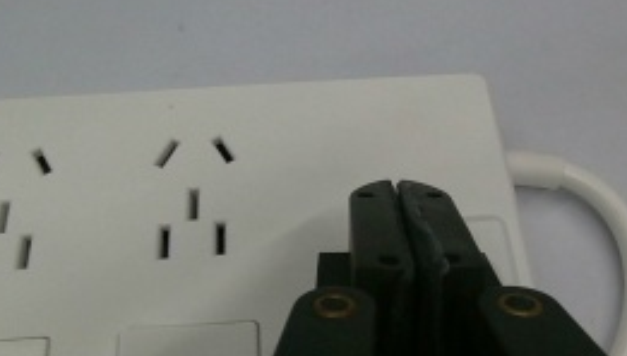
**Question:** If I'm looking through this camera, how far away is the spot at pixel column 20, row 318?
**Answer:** 11.4 centimetres.

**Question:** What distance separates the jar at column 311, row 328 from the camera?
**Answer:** Not in this picture.

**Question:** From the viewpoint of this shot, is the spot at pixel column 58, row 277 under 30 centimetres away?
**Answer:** Yes.

